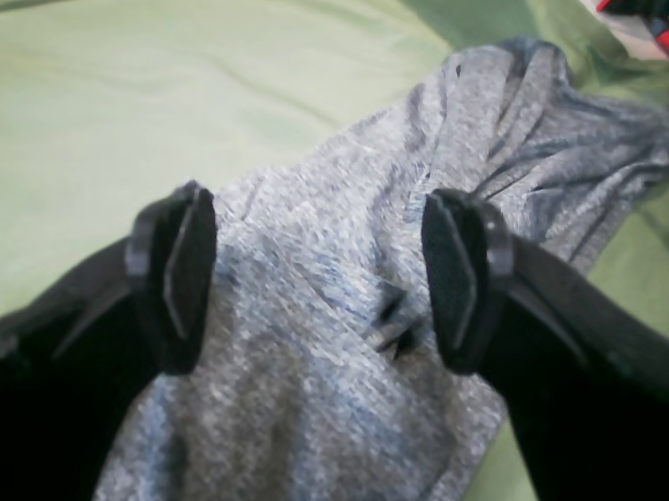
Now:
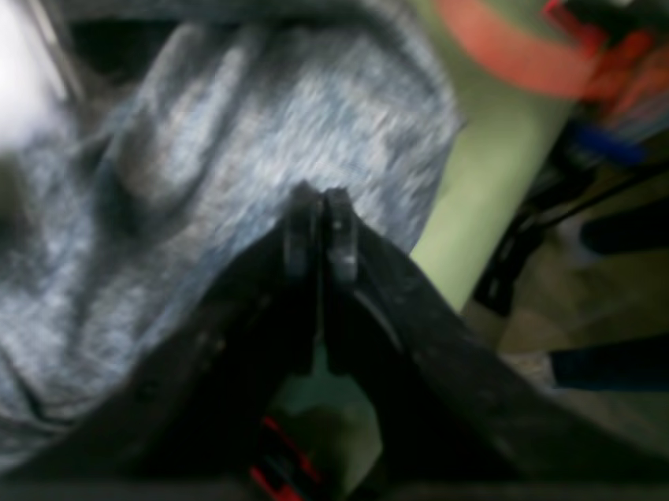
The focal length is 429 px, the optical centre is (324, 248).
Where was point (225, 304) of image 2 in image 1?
on the gripper
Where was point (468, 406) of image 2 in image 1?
on the gripper
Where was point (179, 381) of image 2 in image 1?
on the gripper
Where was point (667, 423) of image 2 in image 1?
out of view
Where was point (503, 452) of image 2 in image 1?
on the gripper
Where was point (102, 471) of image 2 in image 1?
on the gripper
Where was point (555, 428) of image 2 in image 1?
on the gripper
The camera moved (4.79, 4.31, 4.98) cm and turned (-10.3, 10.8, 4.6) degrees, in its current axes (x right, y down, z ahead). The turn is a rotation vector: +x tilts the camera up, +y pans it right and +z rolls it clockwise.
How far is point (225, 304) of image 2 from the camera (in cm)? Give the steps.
In image 1: it moves with the camera, so can't triangulate
Depth by eye ≈ 7.8 cm
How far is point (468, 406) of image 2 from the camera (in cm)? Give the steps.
In image 1: it moves with the camera, so can't triangulate
Depth by eye ≈ 5.7 cm
